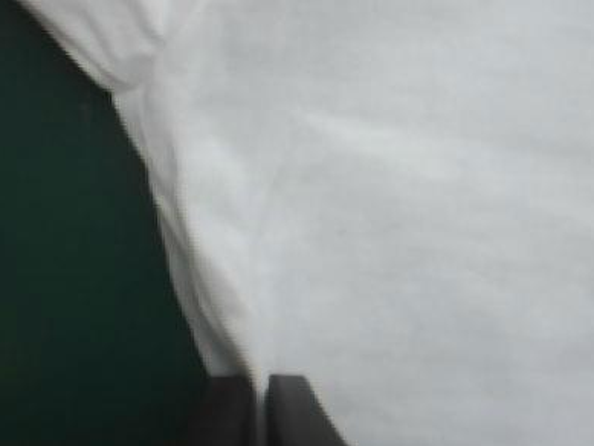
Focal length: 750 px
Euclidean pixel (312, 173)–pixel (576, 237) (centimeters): 4
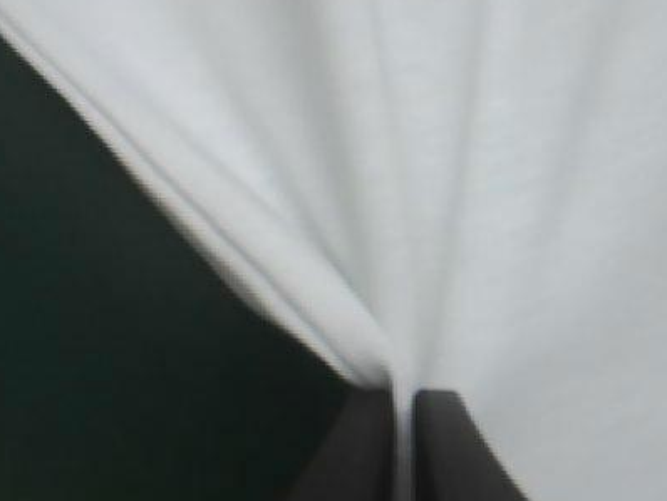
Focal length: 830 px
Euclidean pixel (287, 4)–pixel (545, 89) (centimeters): 6
